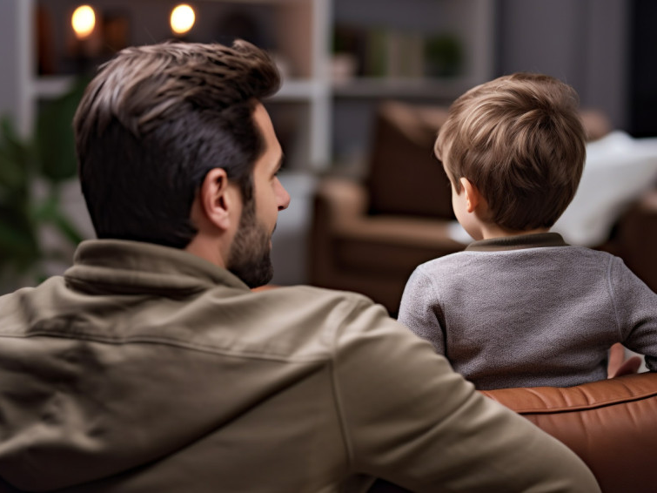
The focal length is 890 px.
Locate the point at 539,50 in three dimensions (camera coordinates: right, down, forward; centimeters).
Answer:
(139, -129, 581)

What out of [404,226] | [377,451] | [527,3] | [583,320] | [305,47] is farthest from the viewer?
[527,3]

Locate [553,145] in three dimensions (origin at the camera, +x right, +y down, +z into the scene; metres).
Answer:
(0.29, -0.13, 1.15)

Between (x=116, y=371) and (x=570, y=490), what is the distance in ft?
1.42

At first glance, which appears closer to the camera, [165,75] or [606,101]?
[165,75]

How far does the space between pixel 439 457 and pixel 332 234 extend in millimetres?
3173

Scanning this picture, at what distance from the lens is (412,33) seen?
5.50 m

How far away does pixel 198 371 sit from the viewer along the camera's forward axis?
2.61 feet

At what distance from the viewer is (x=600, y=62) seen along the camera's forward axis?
5909 mm

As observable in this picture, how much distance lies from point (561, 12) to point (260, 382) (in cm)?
550

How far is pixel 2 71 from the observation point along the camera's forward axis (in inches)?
143

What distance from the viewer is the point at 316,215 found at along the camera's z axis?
3.99 metres

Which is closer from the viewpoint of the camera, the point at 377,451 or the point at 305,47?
the point at 377,451

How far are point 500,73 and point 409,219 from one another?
7.56ft

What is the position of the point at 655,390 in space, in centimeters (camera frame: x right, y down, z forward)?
(36, 16, 97)

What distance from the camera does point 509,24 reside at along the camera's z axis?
19.2ft

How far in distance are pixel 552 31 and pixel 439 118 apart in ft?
7.06

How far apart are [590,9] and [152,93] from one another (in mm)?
5557

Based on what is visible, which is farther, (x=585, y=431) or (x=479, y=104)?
(x=479, y=104)

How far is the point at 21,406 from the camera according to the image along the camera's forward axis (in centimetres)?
84

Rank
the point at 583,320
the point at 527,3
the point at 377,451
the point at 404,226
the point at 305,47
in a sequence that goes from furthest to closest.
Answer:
the point at 527,3, the point at 305,47, the point at 404,226, the point at 583,320, the point at 377,451

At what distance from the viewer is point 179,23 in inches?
107

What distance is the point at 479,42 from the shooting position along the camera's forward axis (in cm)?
556
